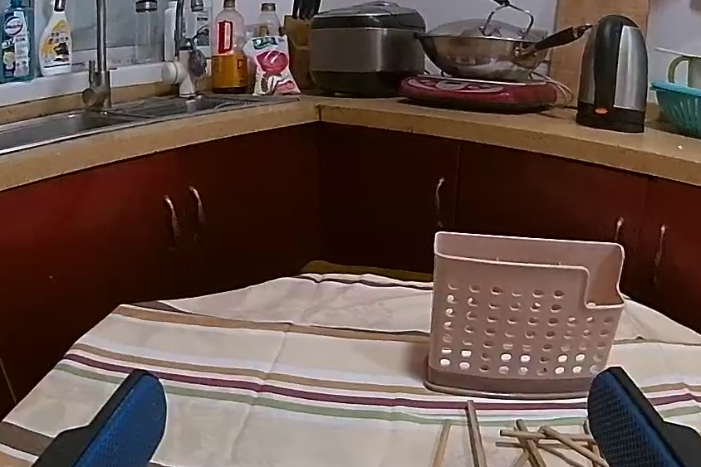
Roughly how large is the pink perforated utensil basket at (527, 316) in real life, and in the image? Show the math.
True size ≈ 15.5 cm
Edge pixels: (520, 396), (531, 238)
Apparent size = √((531 - 520)² + (396 - 238)²) = 158 px
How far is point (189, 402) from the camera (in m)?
0.448
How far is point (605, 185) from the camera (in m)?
0.801
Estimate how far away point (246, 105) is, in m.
1.042
